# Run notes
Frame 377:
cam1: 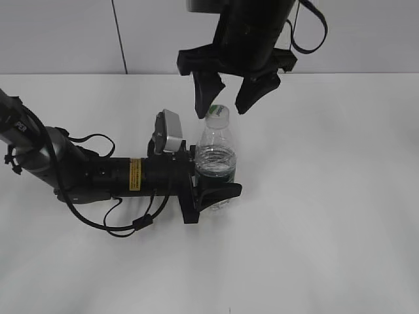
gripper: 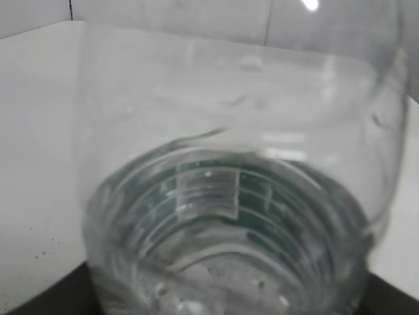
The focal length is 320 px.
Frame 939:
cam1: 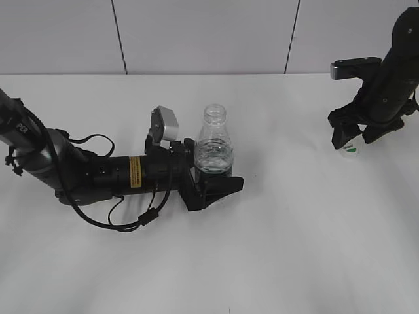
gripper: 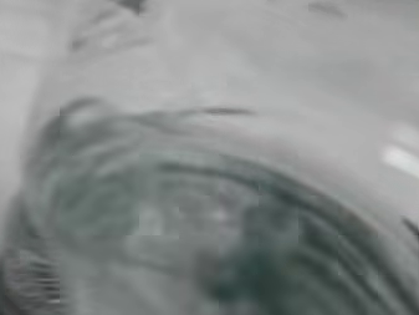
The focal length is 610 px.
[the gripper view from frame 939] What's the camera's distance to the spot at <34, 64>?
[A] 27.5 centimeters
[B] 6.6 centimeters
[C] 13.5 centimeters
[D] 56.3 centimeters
A
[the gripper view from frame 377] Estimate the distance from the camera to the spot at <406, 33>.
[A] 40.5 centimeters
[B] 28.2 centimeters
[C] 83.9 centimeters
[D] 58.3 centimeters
D
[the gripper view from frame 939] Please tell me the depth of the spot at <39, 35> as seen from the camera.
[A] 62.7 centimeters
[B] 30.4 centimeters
B
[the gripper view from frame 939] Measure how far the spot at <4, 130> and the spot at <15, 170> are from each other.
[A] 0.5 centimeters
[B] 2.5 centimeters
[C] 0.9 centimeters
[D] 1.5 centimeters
B
